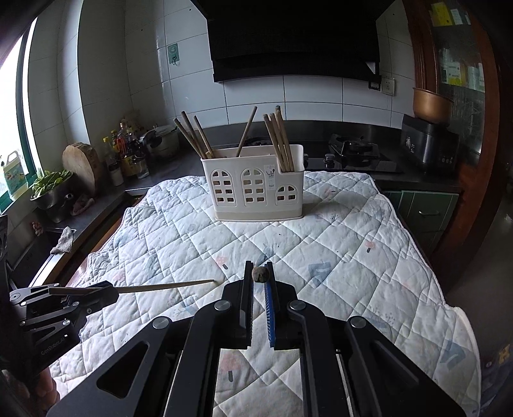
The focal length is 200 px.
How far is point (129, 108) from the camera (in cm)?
95.8
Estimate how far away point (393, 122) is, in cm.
88.2
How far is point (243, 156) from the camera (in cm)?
39.9
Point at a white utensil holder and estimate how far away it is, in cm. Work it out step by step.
Pixel: (250, 189)
Edge pixels: (208, 185), (303, 182)
Apparent size = sqrt((303 - 208)**2 + (185 - 182)**2) = 95 px
Real size ~ 18.7 cm
Distance from the camera = focal length * real size / apparent size = 200 * 18.7 / 95 = 39.4 cm
